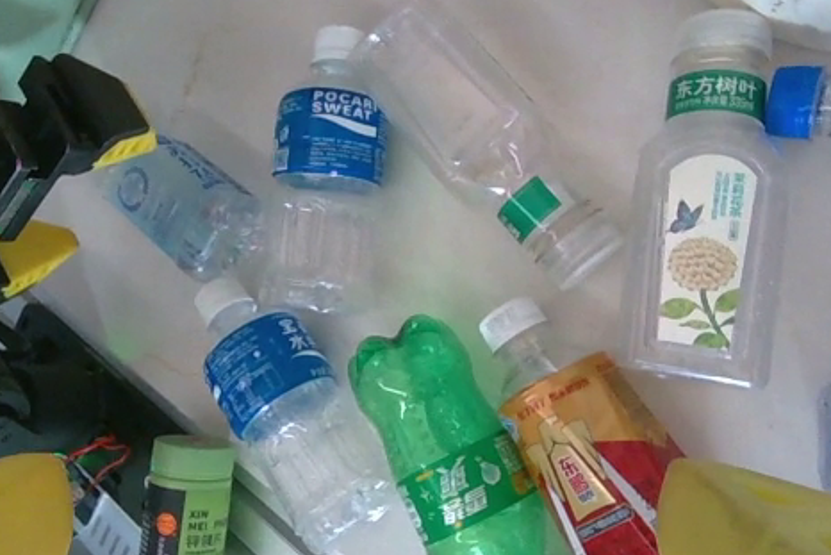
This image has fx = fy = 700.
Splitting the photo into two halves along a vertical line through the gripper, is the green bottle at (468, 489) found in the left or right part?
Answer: right
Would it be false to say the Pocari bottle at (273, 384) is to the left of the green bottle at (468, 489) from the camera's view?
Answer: no
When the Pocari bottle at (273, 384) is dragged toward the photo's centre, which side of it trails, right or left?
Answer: left
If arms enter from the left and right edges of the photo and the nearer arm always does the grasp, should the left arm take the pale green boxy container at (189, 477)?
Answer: yes
